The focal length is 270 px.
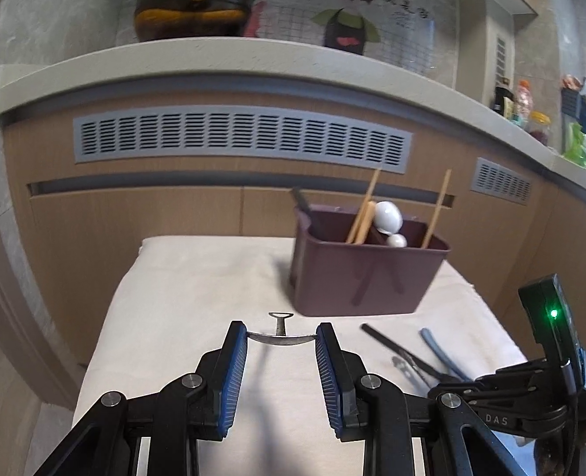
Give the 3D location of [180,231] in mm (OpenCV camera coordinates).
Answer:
(-195, -13, 446)

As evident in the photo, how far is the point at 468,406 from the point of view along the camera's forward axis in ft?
0.189

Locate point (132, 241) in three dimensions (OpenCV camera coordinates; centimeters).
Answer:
(-28.9, 0.2, 43.5)

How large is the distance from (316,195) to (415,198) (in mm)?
214

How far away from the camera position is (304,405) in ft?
0.680

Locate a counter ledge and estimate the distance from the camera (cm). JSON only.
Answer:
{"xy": [234, 60], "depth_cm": 32.1}

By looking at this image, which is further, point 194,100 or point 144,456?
point 194,100

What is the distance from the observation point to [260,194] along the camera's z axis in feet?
1.469

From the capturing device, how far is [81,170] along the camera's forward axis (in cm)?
35.6

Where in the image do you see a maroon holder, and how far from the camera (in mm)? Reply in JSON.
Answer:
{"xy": [365, 275], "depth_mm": 288}

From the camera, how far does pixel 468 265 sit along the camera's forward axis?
2.046 feet

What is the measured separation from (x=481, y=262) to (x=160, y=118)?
82.1 centimetres

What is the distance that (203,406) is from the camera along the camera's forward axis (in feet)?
0.215

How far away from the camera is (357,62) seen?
0.348 meters

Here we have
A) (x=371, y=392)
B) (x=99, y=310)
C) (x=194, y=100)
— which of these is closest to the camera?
(x=371, y=392)

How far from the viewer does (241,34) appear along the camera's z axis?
55.7 cm

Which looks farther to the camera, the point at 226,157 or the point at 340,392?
the point at 226,157

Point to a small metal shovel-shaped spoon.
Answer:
(280,336)

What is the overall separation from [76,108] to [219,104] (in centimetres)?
25.3

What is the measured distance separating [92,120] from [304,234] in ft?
1.275
